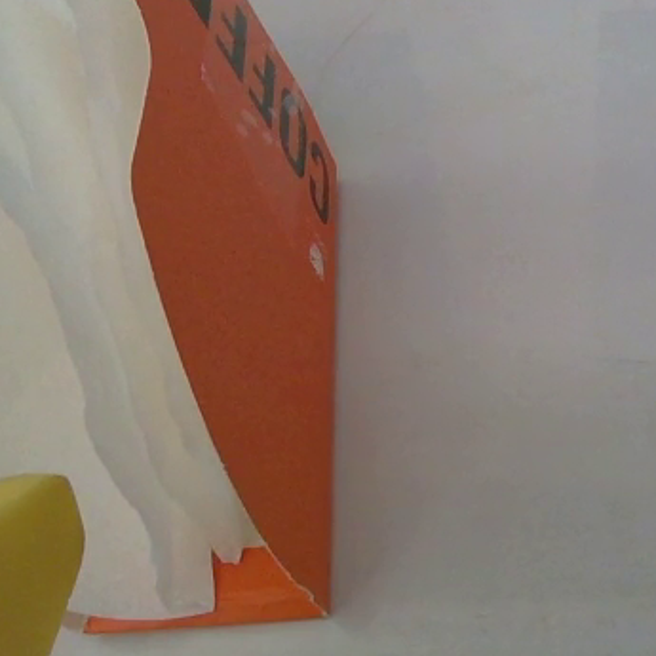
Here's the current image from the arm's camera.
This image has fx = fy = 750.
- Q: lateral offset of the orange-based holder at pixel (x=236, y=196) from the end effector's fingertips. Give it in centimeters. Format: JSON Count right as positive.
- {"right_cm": -4.1}
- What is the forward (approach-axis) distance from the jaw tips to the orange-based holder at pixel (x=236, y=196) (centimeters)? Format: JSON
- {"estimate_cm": 6.6}
